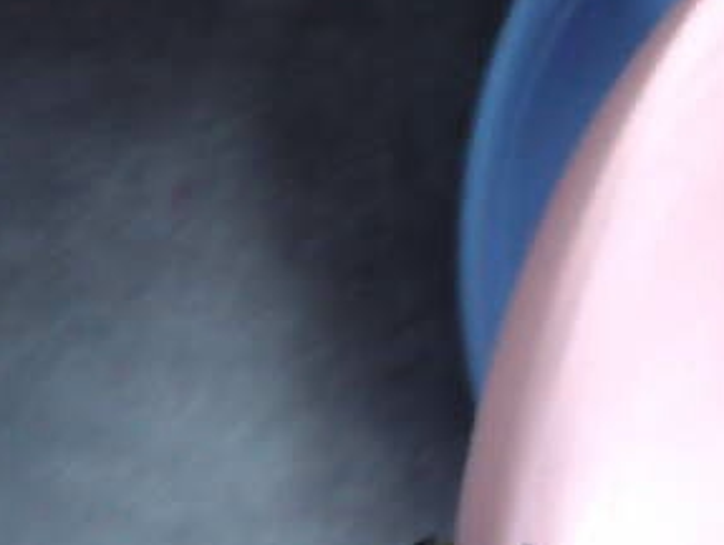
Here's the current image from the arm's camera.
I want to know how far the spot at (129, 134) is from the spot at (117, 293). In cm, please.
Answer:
Somewhere around 2.7 centimeters.
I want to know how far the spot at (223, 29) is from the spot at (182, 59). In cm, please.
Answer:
Somewhere around 0.9 centimeters.
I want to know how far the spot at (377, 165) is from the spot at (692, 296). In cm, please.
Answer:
Somewhere around 8.6 centimeters.
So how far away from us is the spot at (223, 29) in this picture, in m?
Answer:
0.208 meters, roughly.
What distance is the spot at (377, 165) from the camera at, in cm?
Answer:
Roughly 22.1 centimeters from the viewpoint.
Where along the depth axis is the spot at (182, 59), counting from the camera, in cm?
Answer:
20.6 centimeters.
